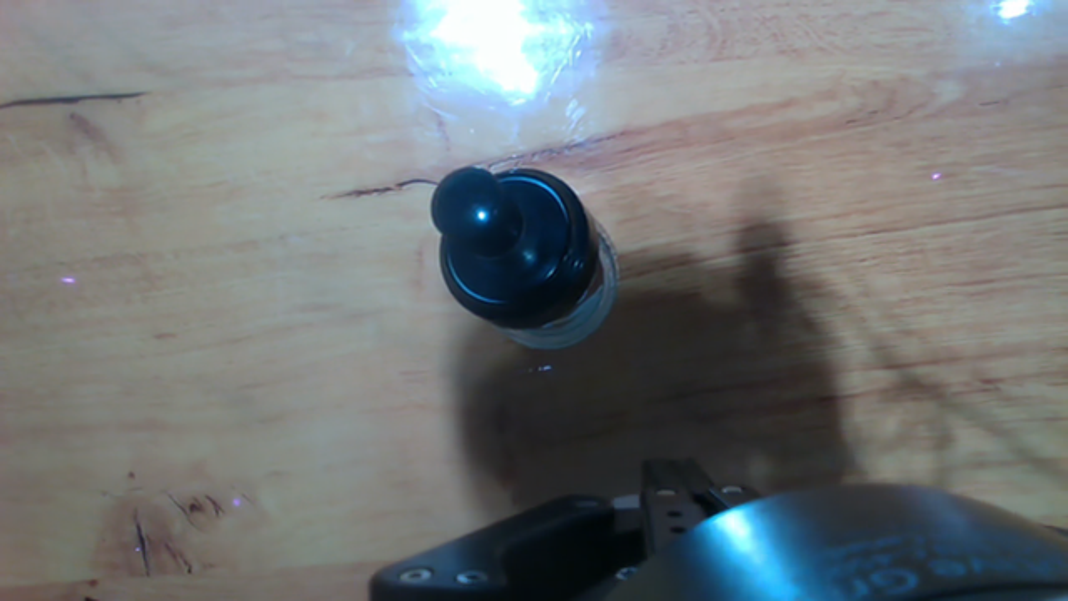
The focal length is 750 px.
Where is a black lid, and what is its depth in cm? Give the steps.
Position in the image: (513, 224)
Opposite edges: (515, 171), (515, 328)
Apparent size = 328 - 171 = 157 px
Real size ~ 6.2 cm
Depth = focal length * real size / apparent size = 750 * 6.2 / 157 = 29.6 cm
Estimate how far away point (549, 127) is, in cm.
39.9
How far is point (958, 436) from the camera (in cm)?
44.5
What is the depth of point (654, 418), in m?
0.44
